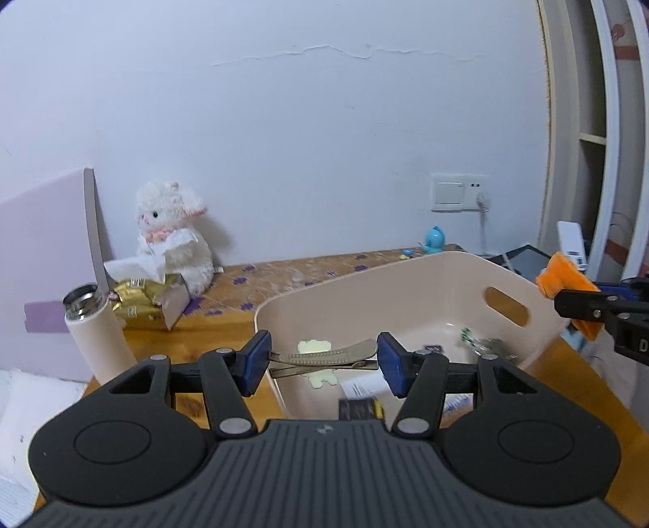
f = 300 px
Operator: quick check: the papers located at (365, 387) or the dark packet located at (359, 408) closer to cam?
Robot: dark packet
